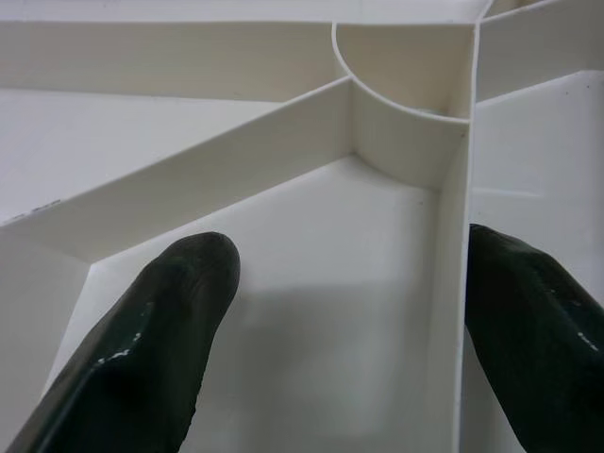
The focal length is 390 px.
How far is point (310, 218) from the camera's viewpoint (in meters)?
0.120

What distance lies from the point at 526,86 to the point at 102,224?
14.3 centimetres

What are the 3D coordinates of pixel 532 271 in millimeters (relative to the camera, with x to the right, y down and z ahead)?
(41, 8, 68)

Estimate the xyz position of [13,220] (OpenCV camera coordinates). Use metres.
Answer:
(-0.083, -0.001, 0.109)

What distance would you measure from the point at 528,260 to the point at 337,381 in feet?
0.174

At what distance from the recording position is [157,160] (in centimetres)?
10.6

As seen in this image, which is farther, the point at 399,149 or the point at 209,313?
the point at 399,149

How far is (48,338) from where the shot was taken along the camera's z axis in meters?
0.115

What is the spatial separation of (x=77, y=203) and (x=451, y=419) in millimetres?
108

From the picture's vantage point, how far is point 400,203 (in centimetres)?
11.6

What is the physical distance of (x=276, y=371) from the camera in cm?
9.9

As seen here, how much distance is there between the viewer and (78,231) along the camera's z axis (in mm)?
117

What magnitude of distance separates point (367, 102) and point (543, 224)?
5.9 cm

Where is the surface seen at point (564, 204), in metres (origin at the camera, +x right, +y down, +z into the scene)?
(0.073, -0.006, 0.107)

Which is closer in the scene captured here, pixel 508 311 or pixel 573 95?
pixel 508 311

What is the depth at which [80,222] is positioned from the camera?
0.375 ft

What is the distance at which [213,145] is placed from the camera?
10.6cm

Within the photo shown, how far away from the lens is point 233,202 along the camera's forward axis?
127 millimetres

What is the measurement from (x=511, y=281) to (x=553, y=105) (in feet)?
0.271

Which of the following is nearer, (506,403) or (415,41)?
(506,403)

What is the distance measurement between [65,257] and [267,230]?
6.6 centimetres
